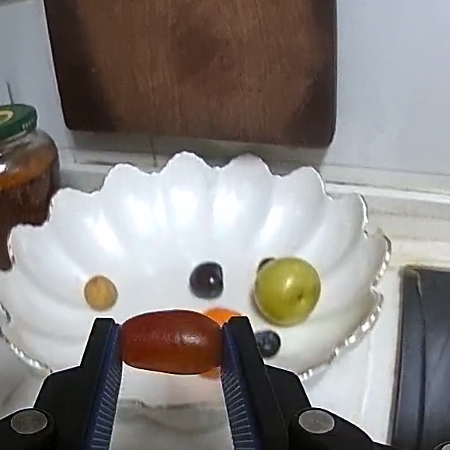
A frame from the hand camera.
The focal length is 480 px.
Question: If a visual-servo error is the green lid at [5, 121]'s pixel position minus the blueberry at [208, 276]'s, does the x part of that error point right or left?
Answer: Left

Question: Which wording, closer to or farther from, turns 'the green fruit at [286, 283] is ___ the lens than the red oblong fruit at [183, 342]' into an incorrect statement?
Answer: Closer to

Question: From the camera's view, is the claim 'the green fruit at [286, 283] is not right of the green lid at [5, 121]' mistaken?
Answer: Yes

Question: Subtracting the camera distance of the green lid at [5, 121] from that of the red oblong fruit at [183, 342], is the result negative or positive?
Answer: Negative

